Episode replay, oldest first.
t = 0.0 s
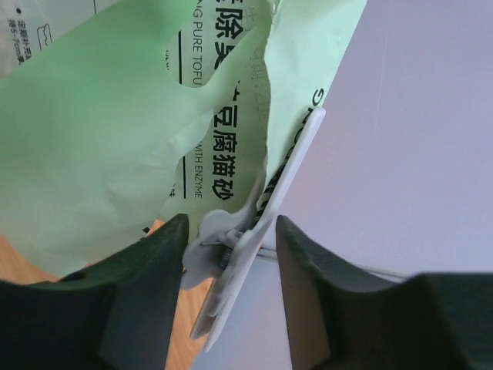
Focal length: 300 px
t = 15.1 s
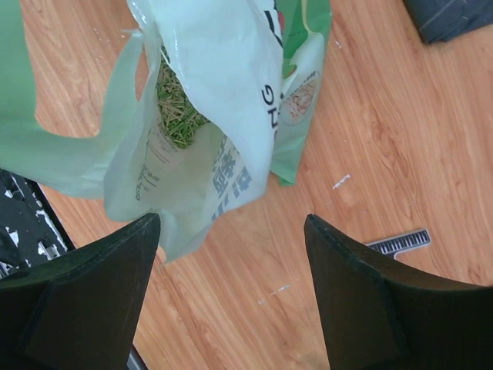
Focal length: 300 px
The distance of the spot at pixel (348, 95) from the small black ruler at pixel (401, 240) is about 19 cm.
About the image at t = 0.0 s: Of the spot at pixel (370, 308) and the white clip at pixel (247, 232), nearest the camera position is the spot at pixel (370, 308).
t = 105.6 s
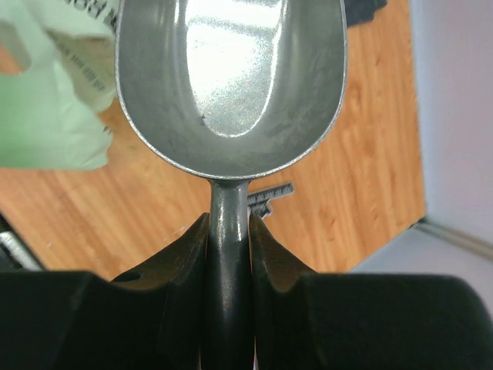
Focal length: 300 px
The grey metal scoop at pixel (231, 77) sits 14 cm from the camera.
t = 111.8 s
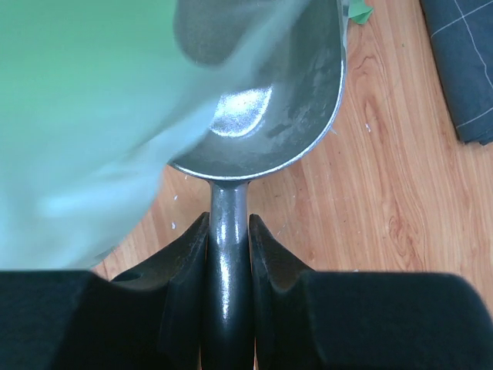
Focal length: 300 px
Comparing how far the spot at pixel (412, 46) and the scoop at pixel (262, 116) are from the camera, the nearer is the scoop at pixel (262, 116).
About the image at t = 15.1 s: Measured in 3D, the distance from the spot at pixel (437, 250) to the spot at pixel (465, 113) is 18 cm.
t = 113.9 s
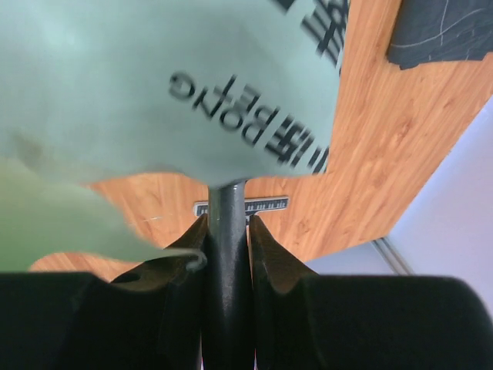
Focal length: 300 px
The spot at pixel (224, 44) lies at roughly 7 cm from the camera.
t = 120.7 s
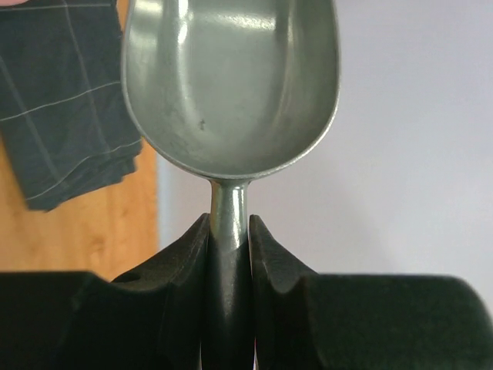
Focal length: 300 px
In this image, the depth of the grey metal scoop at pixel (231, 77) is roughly 14 cm.
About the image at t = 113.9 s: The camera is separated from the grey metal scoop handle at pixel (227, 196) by 11 cm.
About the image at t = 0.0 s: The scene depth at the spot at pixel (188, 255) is 13 cm.
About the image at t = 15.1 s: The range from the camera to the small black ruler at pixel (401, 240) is 37 cm.
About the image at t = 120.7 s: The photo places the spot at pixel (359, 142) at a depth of 45 cm.
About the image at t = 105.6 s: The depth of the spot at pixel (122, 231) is 42 cm.
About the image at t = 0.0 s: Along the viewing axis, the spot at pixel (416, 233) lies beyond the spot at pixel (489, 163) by 11 cm.
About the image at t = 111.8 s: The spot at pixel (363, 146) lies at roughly 31 cm from the camera.
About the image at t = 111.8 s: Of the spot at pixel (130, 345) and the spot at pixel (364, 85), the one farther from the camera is the spot at pixel (364, 85).
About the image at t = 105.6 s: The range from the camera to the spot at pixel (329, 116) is 11 cm.
